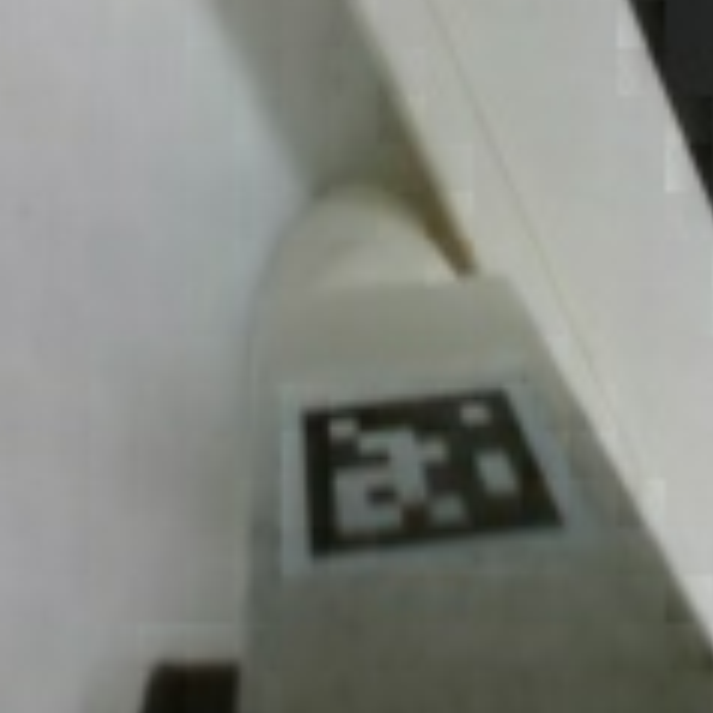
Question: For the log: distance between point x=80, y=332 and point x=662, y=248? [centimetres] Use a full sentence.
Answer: From point x=80, y=332 to point x=662, y=248 it is 8.3cm.

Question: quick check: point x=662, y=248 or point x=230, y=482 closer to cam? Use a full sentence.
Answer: Comparing point x=662, y=248 and point x=230, y=482, the smaller distance from the camera belongs to point x=662, y=248.

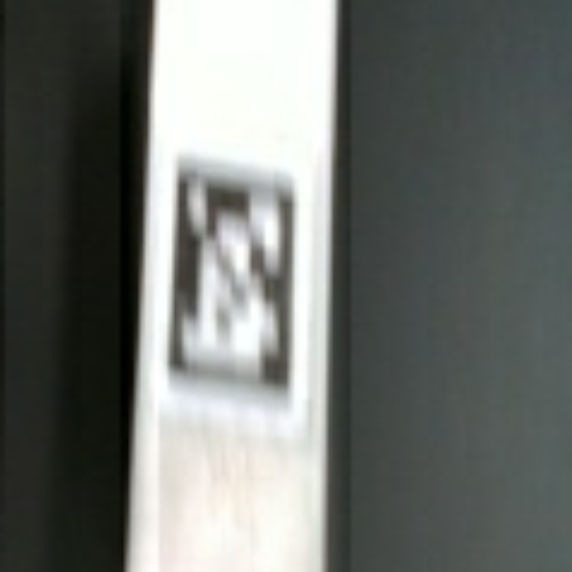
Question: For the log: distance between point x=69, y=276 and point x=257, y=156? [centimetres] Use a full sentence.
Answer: From point x=69, y=276 to point x=257, y=156 it is 4.6cm.

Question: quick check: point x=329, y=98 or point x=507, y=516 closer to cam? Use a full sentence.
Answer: Comparing point x=329, y=98 and point x=507, y=516, the smaller distance from the camera belongs to point x=329, y=98.

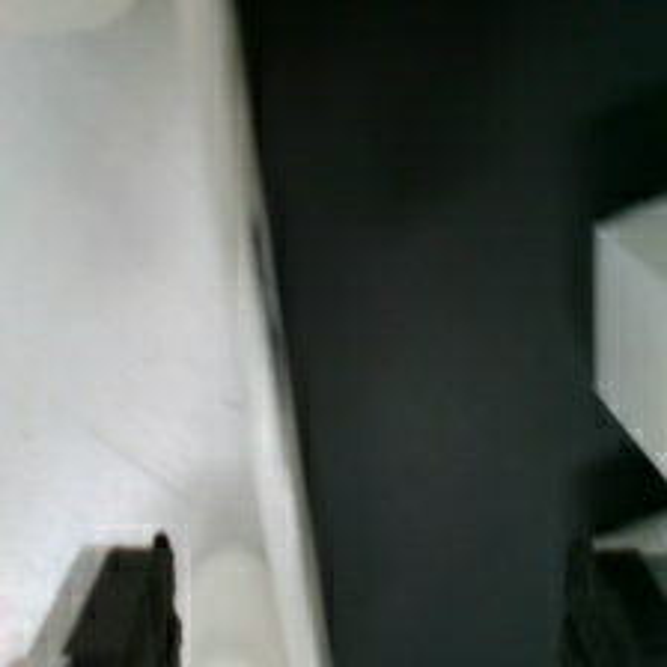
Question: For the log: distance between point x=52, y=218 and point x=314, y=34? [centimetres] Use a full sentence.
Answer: From point x=52, y=218 to point x=314, y=34 it is 6.6cm.

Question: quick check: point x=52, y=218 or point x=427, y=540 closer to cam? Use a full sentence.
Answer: Comparing point x=52, y=218 and point x=427, y=540, the smaller distance from the camera belongs to point x=52, y=218.

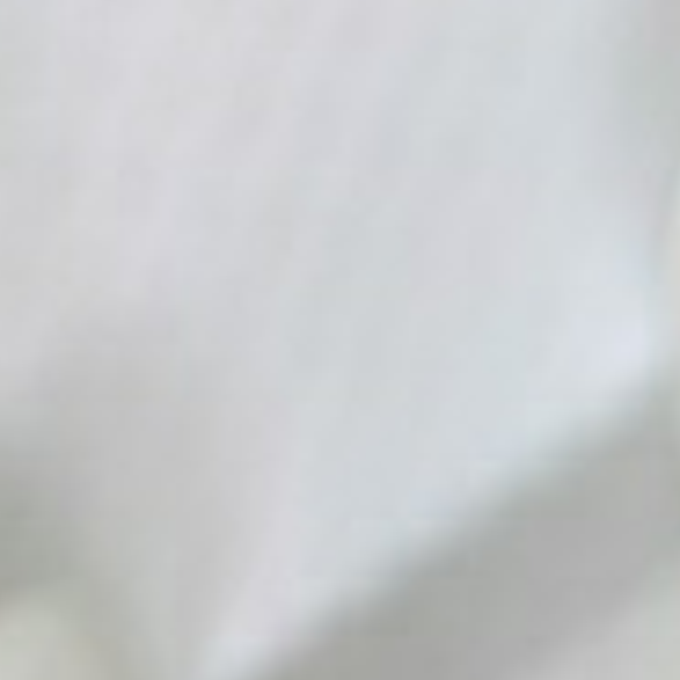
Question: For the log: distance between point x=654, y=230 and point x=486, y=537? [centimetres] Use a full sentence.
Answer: From point x=654, y=230 to point x=486, y=537 it is 3.9cm.

